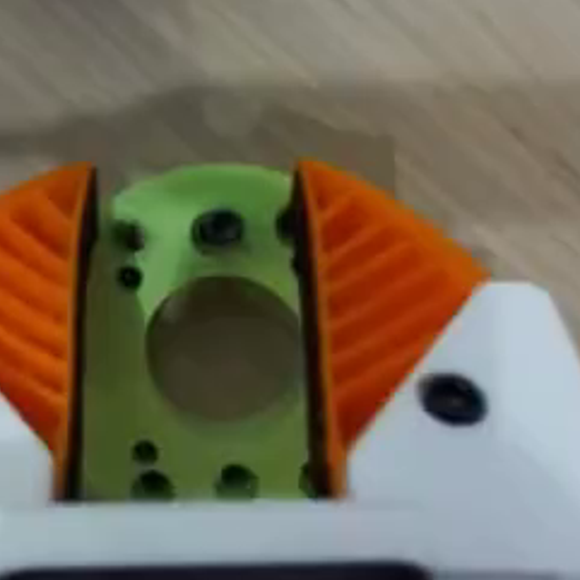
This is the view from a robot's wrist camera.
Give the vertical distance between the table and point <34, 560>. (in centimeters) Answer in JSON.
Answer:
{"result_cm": 13.5}
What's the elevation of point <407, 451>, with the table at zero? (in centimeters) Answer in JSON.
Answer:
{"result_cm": 11.9}
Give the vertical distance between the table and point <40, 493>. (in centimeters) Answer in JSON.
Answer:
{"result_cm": 12.4}
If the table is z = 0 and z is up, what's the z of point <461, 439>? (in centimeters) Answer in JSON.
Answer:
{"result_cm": 11.7}
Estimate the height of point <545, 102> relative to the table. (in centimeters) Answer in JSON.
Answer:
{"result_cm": 0.0}
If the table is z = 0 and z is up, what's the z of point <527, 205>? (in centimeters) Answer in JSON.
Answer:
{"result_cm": 0.0}
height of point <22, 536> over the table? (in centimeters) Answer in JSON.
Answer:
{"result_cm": 13.3}
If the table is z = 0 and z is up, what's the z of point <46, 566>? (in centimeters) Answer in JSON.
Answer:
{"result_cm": 13.5}
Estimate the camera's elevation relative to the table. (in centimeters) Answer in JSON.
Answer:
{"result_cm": 21.8}
